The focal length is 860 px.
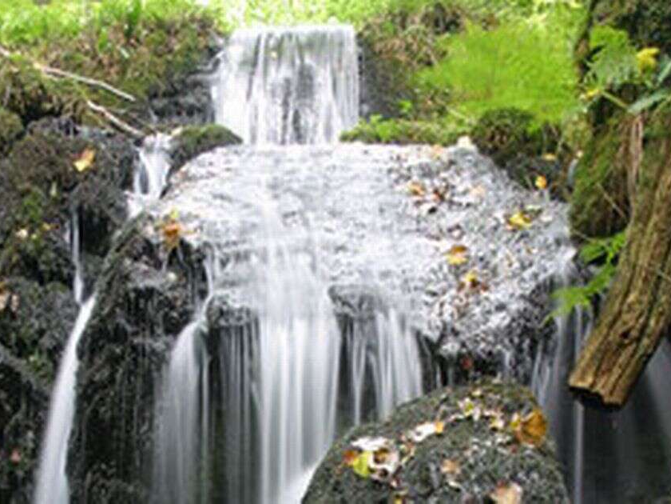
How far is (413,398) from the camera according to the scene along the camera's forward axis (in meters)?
4.73

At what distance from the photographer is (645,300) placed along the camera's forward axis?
3438 millimetres

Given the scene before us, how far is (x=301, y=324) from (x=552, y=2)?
531 centimetres

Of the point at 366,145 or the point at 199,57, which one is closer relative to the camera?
the point at 366,145

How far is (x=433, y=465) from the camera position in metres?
3.67

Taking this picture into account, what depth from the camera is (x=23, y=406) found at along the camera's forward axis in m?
5.37

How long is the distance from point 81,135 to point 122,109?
1948mm

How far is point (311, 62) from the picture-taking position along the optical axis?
10302 millimetres

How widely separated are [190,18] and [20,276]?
578 cm

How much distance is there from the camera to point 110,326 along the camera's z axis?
16.9 ft

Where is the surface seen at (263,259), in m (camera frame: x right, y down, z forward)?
(-0.47, 0.05, 5.58)

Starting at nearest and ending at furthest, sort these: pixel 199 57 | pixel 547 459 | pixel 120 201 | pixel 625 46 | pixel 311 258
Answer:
pixel 547 459 → pixel 625 46 → pixel 311 258 → pixel 120 201 → pixel 199 57

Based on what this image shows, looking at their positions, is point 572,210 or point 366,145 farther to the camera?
point 366,145

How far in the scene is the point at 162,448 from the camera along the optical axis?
5.02 metres

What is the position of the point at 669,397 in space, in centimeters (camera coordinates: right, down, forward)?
(179, 78, 472)

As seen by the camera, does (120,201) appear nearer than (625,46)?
No

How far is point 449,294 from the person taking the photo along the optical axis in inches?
201

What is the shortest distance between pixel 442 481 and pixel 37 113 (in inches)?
227

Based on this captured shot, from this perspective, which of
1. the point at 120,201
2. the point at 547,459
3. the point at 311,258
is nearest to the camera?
the point at 547,459

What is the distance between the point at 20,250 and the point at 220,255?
1.81 m

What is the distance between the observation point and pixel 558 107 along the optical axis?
625 cm

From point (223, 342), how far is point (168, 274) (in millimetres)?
601

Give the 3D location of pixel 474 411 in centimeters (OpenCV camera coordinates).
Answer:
(63, 72, 394)
